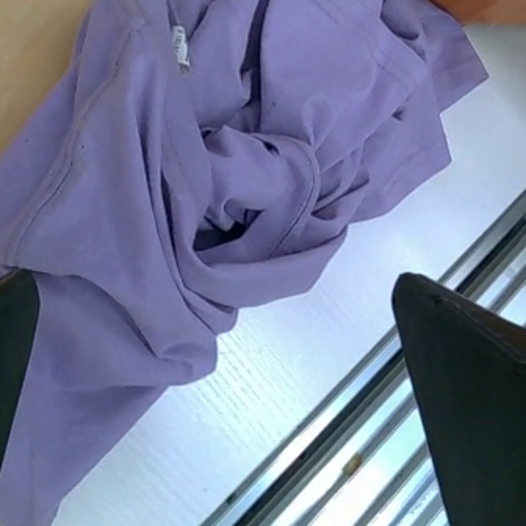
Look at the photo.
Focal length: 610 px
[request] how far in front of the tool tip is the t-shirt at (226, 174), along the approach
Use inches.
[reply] 4.7 inches
